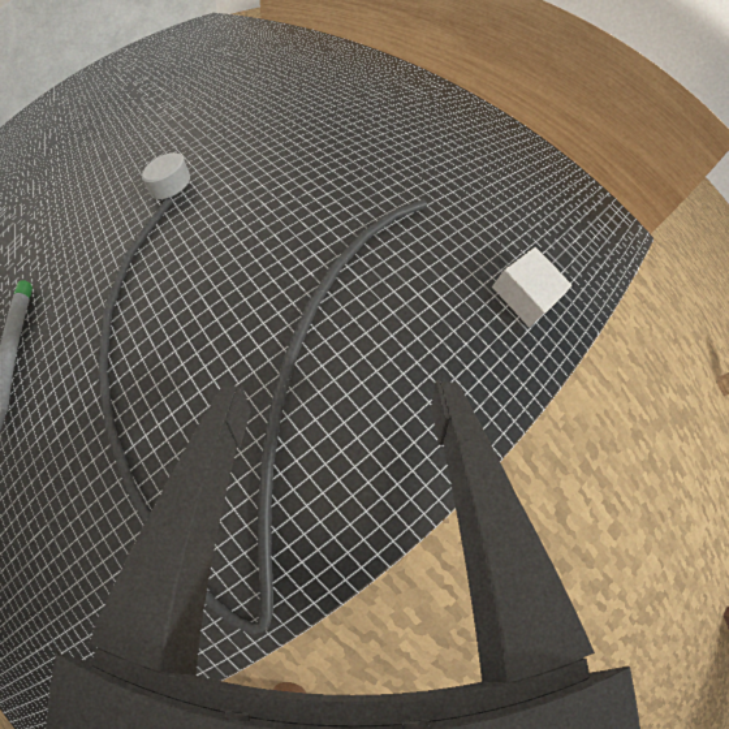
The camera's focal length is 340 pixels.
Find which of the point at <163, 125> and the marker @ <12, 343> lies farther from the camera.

The farther one is the point at <163, 125>.

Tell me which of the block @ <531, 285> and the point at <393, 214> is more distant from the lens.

The point at <393, 214>, I'd say.

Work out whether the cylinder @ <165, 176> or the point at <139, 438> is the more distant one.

The cylinder @ <165, 176> is more distant.

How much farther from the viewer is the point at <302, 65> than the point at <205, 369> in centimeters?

Something like 13.9 cm.

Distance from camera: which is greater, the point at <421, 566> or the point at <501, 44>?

The point at <421, 566> is the more distant one.

